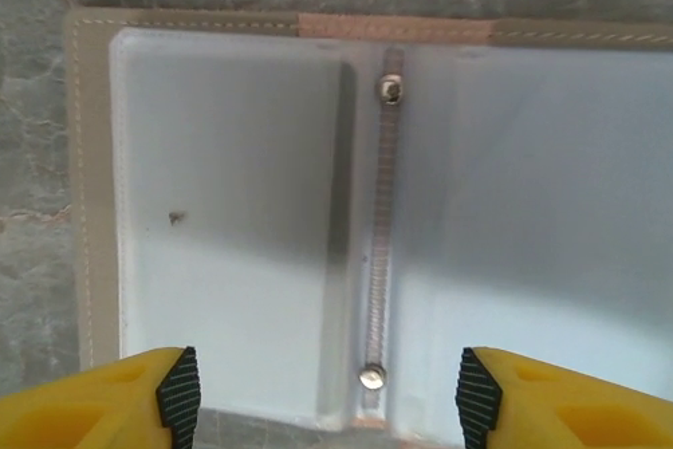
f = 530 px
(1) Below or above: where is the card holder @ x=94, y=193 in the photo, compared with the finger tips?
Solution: above
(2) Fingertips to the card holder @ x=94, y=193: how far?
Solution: 8.6cm
